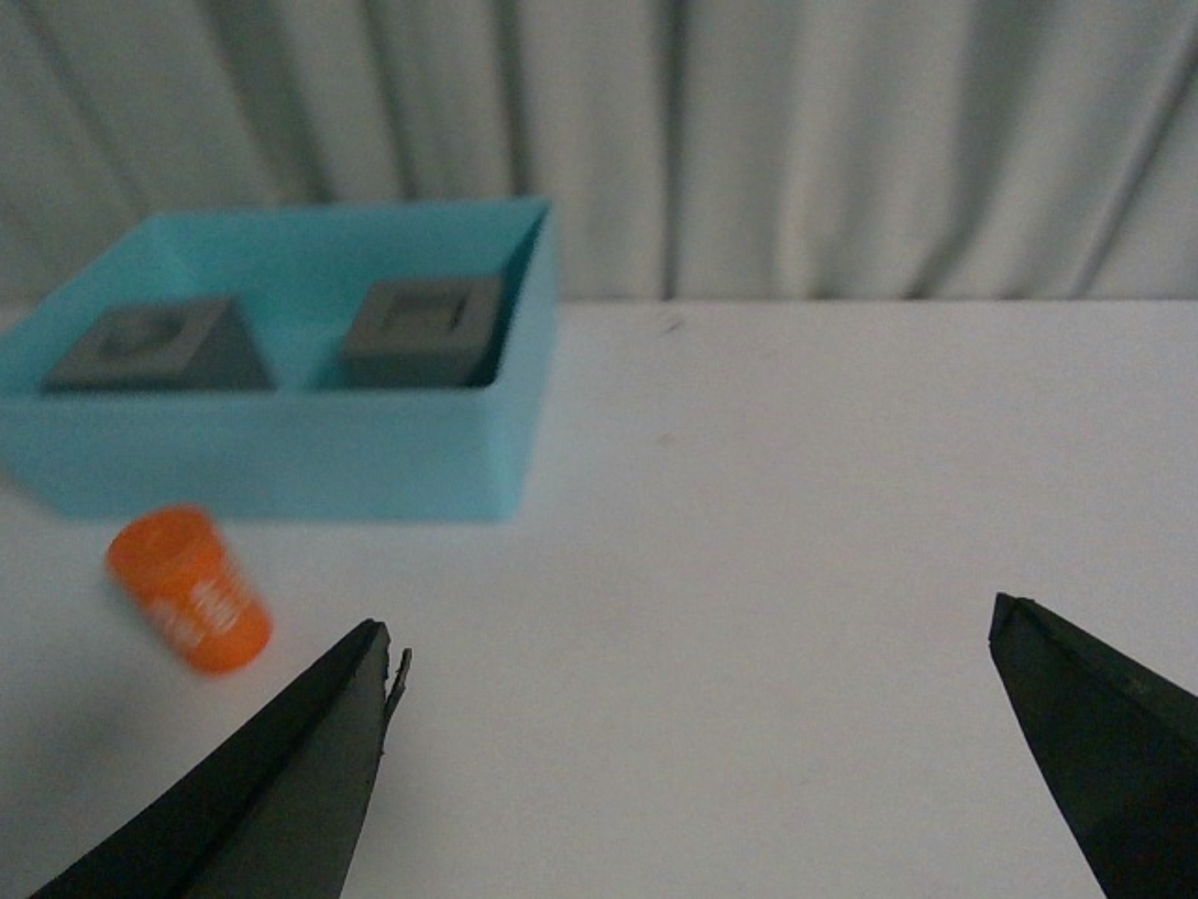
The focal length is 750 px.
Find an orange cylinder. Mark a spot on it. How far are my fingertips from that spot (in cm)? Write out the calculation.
Where the fingertips would meet: at (658, 626), depth ~ 10.0 cm
Orange cylinder: at (173, 562), depth ~ 33.4 cm
Forward = object depth - fingertip depth = 33.4 - 10.0 = 23.4 cm
Right of the fingertips ~ -20.0 cm
Down from the fingertips ~ 2.5 cm
Straight-line distance = sqrt(forward**2 + right**2 + down**2) = sqrt(23.4**2 + (-20.0)**2 + 2.5**2) = 30.9 cm
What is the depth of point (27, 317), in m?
0.464
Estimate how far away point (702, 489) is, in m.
0.467
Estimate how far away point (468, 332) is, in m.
0.457
